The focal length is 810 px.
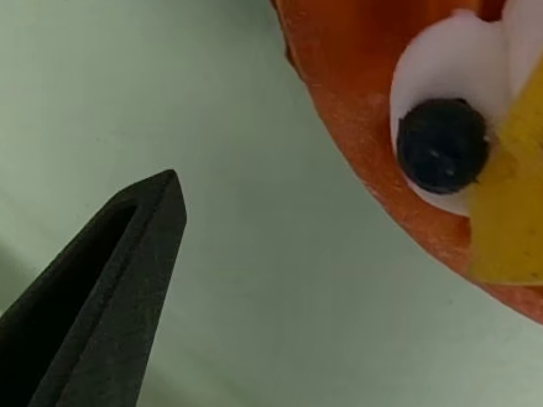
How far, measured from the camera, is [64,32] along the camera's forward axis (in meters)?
0.159

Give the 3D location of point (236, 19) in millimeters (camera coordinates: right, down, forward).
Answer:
(-6, -34, 153)

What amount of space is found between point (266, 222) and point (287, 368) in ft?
0.127

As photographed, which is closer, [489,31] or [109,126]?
[489,31]

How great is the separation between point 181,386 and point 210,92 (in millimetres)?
75

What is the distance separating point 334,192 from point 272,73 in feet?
0.089

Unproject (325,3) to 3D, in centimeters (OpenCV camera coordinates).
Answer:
(0.8, -2.8, 11.5)

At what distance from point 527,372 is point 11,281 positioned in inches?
4.58

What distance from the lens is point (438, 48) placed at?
106 millimetres

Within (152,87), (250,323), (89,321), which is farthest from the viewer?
(250,323)

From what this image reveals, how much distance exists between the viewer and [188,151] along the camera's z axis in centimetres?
16.6

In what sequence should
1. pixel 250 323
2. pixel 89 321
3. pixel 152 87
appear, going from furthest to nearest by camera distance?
pixel 250 323 > pixel 152 87 > pixel 89 321

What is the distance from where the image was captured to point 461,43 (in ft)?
0.346

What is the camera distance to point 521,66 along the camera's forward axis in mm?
102

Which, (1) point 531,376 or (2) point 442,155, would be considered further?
(1) point 531,376

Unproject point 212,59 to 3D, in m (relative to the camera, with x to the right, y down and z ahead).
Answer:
(-0.010, -0.027, 0.157)

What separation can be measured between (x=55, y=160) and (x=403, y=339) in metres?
0.083

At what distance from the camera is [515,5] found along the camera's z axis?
107 mm

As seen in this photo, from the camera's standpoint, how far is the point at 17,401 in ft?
0.285

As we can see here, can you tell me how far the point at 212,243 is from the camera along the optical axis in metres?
0.176

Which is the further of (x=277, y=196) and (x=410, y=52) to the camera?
(x=277, y=196)

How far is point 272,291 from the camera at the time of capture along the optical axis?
0.179m

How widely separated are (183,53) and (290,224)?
0.132ft
